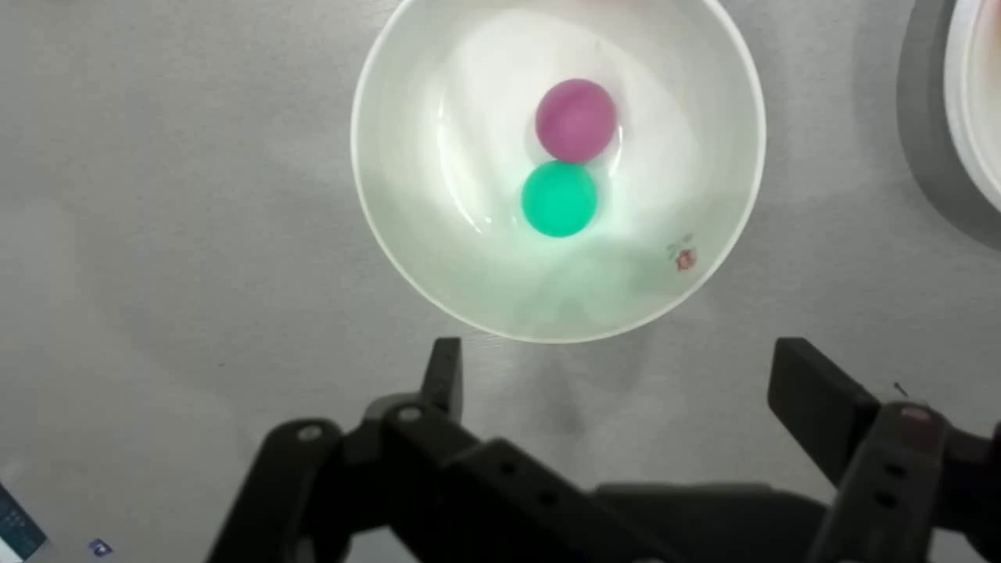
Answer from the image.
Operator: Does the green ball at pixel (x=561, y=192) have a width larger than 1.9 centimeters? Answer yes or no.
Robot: Yes.
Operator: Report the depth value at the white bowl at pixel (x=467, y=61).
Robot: About 28.3 centimeters.
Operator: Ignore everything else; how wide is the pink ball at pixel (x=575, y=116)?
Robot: About 3.9 centimeters.
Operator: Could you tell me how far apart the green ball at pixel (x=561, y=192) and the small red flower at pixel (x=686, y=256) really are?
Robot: About 6.8 centimeters.
